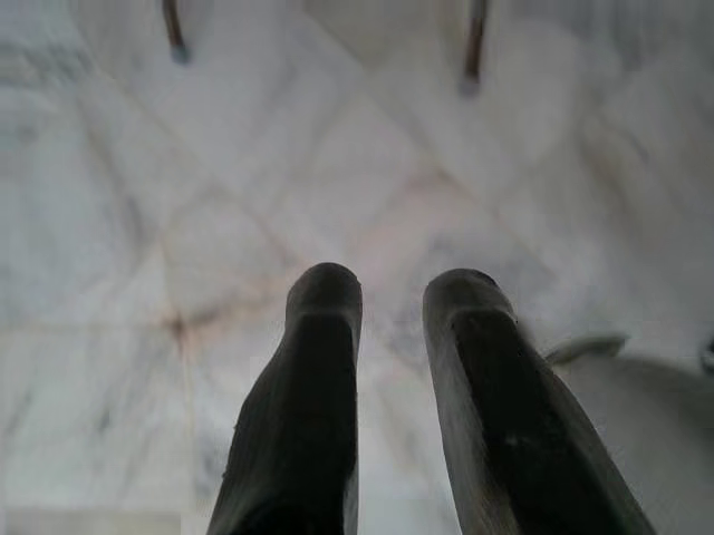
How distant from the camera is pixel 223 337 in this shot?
0.696 metres

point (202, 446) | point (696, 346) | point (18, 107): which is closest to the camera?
point (696, 346)

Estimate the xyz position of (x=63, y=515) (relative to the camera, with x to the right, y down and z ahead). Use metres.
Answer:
(-0.505, 0.431, 0.769)

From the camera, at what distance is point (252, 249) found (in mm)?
685

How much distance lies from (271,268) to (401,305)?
20.1cm

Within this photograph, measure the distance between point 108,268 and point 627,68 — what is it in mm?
827

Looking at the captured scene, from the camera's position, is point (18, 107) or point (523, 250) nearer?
point (523, 250)

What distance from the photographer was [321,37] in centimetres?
66.8

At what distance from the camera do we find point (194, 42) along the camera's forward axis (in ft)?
2.337

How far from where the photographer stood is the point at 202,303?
2.306ft

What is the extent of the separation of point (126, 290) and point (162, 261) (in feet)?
0.267

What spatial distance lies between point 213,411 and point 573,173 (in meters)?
0.631

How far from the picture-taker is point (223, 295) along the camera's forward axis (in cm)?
69.6

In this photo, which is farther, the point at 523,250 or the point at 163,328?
the point at 163,328

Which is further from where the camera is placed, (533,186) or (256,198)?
(256,198)

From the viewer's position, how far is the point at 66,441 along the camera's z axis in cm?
76.2

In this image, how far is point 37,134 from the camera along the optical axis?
793 millimetres

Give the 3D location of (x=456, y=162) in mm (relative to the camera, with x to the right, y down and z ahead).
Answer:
(136, -142, 630)

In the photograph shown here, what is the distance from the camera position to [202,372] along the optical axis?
2.307 feet

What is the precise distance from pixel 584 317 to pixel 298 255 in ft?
1.342

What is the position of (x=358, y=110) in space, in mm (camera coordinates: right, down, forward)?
(0, -221, 652)

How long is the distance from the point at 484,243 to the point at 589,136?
0.198 m

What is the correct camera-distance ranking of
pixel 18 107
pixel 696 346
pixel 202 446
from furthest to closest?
pixel 18 107
pixel 202 446
pixel 696 346
